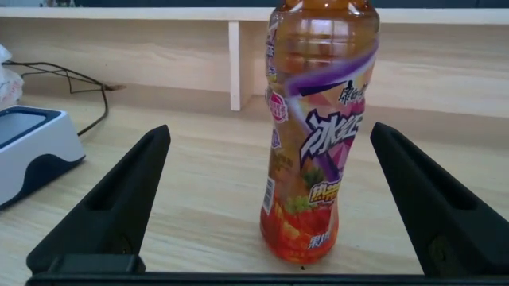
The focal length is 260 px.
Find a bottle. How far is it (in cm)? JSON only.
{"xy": [326, 40], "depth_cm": 11.8}
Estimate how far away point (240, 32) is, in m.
0.45
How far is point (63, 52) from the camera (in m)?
0.70
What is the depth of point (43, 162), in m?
0.30
